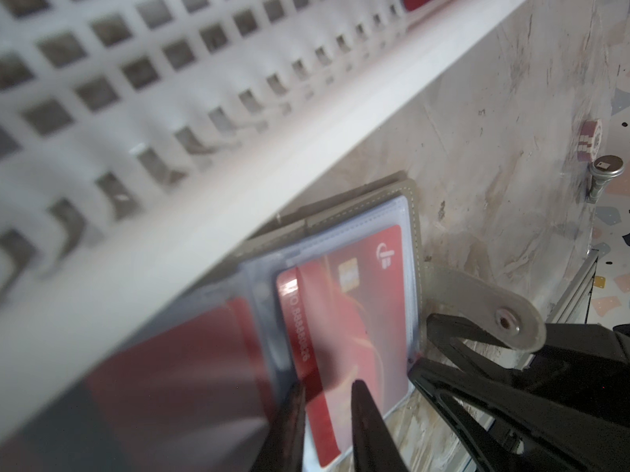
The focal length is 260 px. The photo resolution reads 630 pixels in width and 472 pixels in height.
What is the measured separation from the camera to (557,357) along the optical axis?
0.114 m

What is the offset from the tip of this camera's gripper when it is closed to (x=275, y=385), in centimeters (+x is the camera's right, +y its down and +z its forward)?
(-1.8, -0.7, -0.6)

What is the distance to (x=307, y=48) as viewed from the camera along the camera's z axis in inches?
3.22

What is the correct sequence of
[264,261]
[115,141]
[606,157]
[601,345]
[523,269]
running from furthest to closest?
[606,157]
[523,269]
[601,345]
[264,261]
[115,141]

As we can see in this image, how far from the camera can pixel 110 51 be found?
5.8 cm

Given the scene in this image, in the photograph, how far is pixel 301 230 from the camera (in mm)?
90

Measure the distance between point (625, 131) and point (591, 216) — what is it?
13.1 centimetres

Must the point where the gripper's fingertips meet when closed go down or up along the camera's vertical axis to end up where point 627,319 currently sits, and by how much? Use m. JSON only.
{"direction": "down", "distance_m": 0.083}

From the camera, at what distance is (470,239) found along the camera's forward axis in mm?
162

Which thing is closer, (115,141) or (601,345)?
(115,141)

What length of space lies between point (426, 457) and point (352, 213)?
17.9cm

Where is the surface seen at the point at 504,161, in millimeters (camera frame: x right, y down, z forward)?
(127, -46, 172)

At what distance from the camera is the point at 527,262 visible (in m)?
0.231

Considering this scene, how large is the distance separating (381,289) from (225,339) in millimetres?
62

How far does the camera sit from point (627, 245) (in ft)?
1.314

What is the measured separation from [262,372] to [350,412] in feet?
0.162

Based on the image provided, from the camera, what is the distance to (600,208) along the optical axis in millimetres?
411

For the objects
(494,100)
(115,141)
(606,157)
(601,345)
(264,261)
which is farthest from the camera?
(606,157)

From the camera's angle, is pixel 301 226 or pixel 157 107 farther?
pixel 301 226

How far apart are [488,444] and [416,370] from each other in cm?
4.5

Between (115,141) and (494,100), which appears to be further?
(494,100)

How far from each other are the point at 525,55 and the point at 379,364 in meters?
0.197

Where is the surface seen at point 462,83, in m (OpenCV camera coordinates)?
(0.074, -0.071, 0.132)

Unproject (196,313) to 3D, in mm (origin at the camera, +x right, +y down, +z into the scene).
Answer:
(-31, 19, 72)

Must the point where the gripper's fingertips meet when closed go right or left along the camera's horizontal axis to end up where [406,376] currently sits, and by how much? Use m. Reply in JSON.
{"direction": "right", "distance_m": 0.042}

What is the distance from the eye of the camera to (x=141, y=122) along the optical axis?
0.063 meters

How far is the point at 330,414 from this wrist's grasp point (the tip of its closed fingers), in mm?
16
